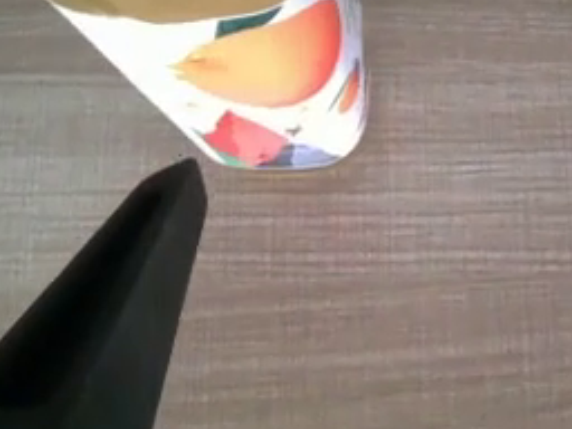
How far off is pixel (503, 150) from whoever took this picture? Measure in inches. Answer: about 10.1in
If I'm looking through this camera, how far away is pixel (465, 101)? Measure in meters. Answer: about 0.264m
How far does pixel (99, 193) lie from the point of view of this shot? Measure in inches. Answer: about 11.0in
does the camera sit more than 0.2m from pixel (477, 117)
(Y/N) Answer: Y
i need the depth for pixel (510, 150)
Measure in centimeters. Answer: about 25.7cm
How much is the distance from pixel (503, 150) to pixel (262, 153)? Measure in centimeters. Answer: about 8.8cm
